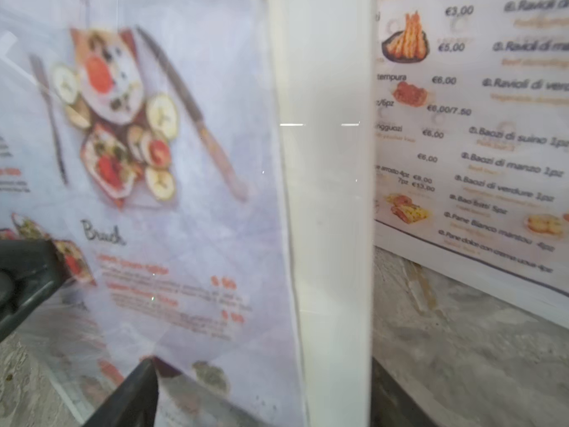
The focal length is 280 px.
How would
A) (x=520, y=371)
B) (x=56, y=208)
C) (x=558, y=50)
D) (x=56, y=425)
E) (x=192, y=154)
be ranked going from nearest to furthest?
(x=192, y=154) → (x=56, y=208) → (x=558, y=50) → (x=520, y=371) → (x=56, y=425)

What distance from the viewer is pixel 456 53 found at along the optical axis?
0.418 ft

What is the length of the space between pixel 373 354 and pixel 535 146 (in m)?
0.125

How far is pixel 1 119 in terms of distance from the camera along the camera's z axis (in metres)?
0.075

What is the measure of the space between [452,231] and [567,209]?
0.048 meters

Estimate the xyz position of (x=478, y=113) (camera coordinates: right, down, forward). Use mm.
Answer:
(85, -41, 133)

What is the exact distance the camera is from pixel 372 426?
3.03 inches

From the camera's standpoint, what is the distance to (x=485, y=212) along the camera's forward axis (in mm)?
153

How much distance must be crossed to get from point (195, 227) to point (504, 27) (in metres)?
0.135

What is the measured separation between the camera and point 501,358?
158 millimetres

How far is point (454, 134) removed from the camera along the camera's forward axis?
0.143 metres

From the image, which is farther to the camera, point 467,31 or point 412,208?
point 412,208

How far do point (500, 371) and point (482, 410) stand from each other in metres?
0.021

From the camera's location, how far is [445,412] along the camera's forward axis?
148 mm

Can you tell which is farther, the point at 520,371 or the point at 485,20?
the point at 520,371

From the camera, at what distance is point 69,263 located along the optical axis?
0.300 ft

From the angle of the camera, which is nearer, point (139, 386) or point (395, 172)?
point (139, 386)

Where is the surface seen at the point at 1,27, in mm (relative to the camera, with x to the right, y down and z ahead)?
(-71, -44, 64)

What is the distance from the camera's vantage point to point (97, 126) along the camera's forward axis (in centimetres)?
6.4

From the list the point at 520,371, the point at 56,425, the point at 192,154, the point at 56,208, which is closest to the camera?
the point at 192,154

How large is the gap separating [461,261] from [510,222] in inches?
1.48

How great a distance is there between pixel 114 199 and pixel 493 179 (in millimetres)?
161

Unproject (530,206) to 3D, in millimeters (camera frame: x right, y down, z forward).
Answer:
(112, -3, 140)
